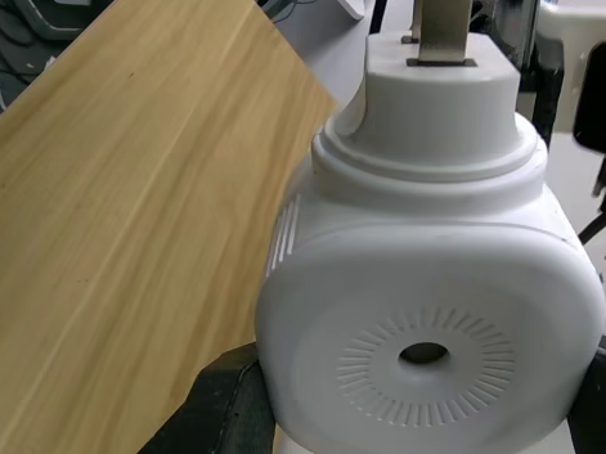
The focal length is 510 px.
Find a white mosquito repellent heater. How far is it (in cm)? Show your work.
Pixel: (431, 313)
Endpoints: (270, 249), (582, 249)
Span in the image = 582 − 270 = 312 px
Physical span ≈ 4.7 cm
Depth = focal length × physical span ÷ span in the image = 510 × 4.7 ÷ 312 = 7.7 cm
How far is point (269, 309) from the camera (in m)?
0.077
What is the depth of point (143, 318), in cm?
35.5
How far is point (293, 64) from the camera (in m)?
0.643
